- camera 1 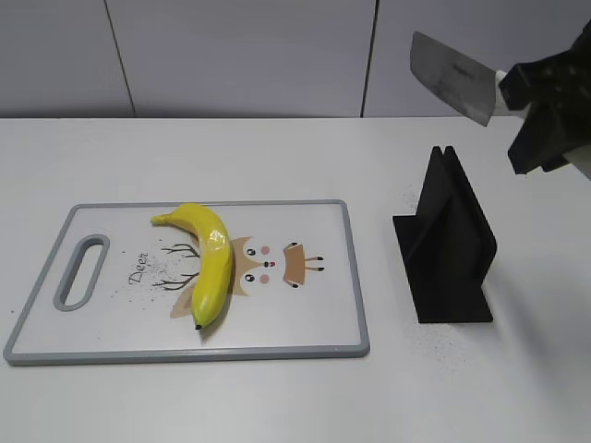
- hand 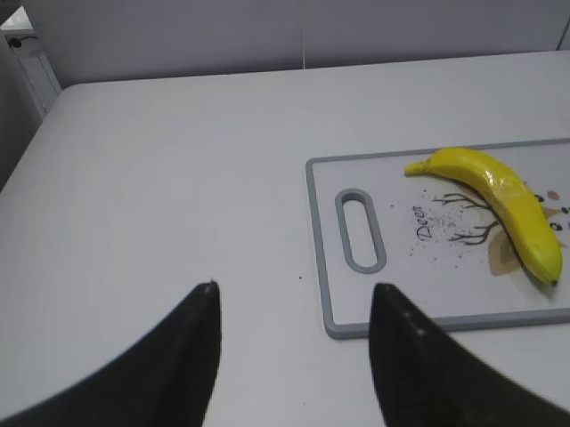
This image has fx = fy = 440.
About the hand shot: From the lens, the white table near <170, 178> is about 53 centimeters away.
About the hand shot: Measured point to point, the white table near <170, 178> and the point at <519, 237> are 38 centimeters apart.
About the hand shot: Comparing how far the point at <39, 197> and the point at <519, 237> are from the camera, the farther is the point at <39, 197>.
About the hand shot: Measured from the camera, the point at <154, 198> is 51 centimeters away.
